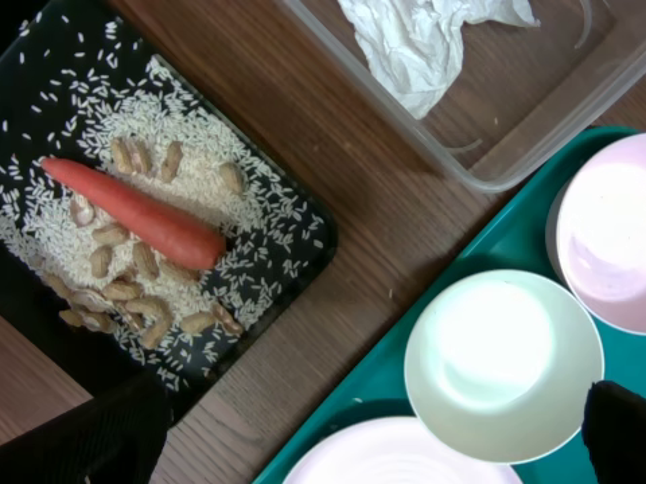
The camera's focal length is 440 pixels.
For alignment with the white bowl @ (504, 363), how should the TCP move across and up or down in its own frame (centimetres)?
Go 9 centimetres right and 13 centimetres down.
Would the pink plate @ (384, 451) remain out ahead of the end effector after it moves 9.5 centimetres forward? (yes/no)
yes
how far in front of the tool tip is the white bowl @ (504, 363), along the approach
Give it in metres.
0.16 metres more.
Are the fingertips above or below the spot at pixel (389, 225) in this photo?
The fingertips appear below the spot at pixel (389, 225) in the photo.
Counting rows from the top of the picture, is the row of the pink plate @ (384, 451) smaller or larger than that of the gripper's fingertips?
The row number is larger for the pink plate @ (384, 451).
